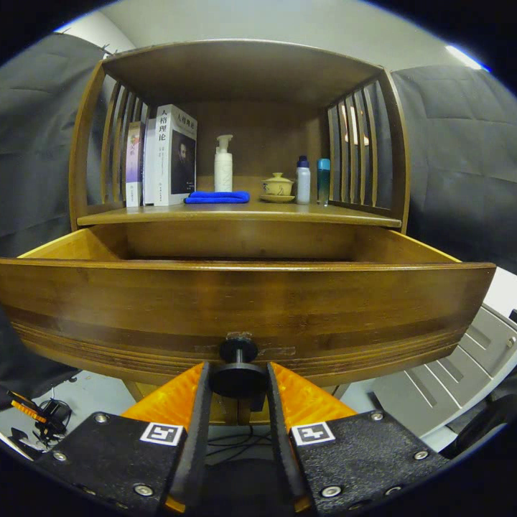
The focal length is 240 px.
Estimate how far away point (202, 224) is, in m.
0.442
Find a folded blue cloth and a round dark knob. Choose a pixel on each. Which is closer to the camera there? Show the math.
Folded blue cloth: pixel (217, 197), depth ≈ 48.0 cm
Round dark knob: pixel (238, 375), depth ≈ 11.9 cm
Comparison: 11.9 < 48.0
Answer: round dark knob
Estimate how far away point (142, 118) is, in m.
0.489
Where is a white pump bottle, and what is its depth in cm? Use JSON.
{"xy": [223, 165], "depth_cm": 50.2}
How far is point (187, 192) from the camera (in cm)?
51.9
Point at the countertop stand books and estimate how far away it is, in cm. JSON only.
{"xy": [163, 158], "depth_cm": 41.1}
